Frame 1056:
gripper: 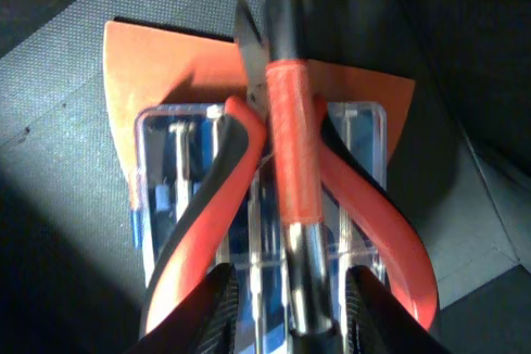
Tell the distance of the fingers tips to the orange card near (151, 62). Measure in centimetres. Close to 7.3 centimeters.
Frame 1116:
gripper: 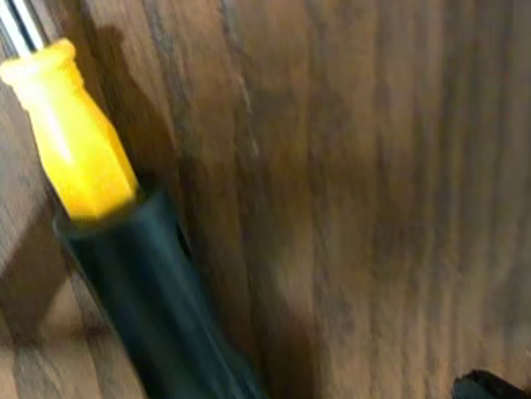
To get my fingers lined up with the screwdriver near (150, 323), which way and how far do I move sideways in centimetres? 0.8 centimeters to the left, more or less.
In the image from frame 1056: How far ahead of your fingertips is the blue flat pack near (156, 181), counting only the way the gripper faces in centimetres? Roughly 1.0 centimeters ahead of the tips.
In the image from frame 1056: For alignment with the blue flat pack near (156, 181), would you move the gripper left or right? I'm going with left.
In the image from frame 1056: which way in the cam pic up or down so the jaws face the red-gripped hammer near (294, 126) Up, in its own frame.
